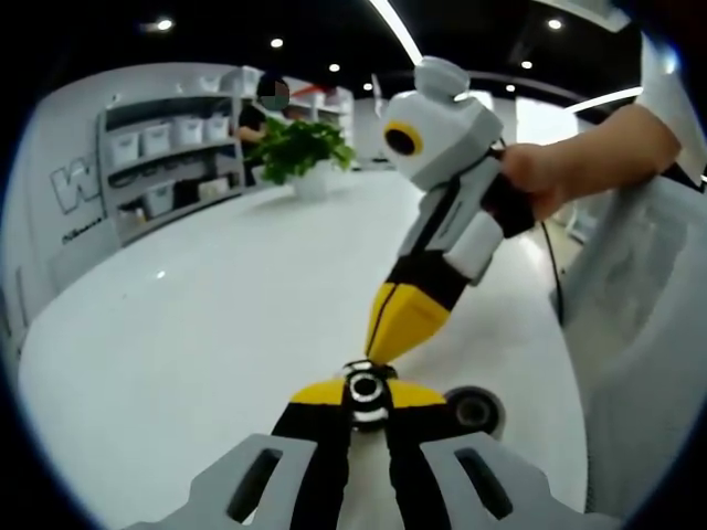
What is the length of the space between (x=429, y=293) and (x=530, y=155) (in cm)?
11.7

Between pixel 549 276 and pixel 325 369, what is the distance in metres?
0.301

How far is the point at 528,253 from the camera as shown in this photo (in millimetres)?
311

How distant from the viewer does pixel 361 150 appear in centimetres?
463.2

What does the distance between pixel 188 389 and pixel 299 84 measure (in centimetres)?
434.5

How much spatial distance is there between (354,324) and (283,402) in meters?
0.092

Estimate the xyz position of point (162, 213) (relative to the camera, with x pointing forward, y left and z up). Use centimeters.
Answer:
(152.1, 179.9, 53.2)

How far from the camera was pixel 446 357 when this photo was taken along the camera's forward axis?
6.26 inches

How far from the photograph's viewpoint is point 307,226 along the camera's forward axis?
0.465 m

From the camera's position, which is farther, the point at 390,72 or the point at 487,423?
the point at 390,72

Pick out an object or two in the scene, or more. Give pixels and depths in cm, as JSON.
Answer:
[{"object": "metal wheel", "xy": [366, 389], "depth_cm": 12.3}, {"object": "potted plant", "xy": [298, 148], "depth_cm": 63.1}]

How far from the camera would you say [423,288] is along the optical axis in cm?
11.0

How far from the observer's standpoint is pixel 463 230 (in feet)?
0.342

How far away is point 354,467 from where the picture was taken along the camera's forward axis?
9.2cm

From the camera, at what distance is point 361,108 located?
4.243m

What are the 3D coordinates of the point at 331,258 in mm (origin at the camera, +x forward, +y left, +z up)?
(321, 40, 18)

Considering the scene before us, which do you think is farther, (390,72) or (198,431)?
(390,72)

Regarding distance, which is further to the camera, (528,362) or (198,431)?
(528,362)
